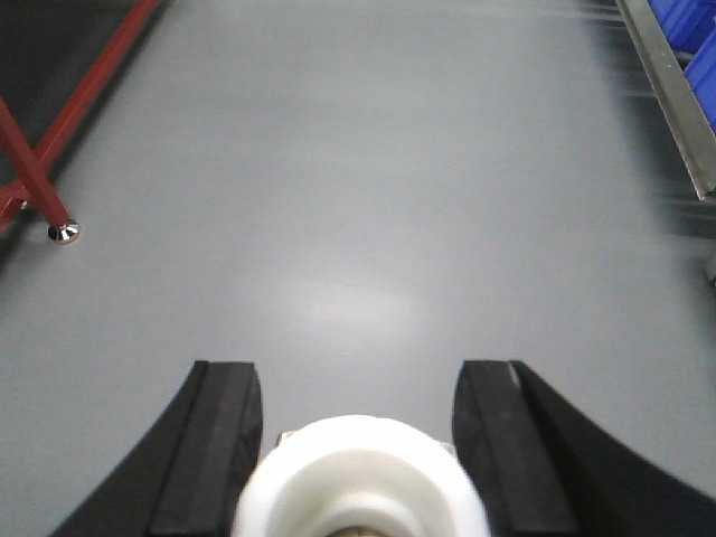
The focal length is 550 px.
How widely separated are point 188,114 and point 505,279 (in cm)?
114.7

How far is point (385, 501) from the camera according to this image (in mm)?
109

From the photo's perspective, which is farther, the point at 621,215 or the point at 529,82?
the point at 529,82

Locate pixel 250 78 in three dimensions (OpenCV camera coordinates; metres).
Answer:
(-0.379, -0.607, 1.968)

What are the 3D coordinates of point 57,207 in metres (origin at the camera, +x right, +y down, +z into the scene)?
(-0.767, -0.109, 1.430)

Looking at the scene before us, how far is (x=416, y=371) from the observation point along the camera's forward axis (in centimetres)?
125.5

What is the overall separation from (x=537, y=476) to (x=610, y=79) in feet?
7.219

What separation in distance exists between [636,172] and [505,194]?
1.398ft

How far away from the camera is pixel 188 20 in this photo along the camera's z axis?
2.219 meters

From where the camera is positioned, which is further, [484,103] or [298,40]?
[298,40]

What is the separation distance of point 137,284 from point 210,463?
1.403 m

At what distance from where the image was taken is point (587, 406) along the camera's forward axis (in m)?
1.189

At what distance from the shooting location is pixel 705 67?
1.427m

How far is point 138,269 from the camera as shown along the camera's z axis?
1.429 meters

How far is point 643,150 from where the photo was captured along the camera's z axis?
69.38 inches

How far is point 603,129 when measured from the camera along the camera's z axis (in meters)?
1.825

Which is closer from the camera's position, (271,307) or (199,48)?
(271,307)

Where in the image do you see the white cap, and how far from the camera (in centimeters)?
(365,476), 10.9 centimeters

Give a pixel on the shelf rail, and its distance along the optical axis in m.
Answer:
(670, 100), 1.503 m
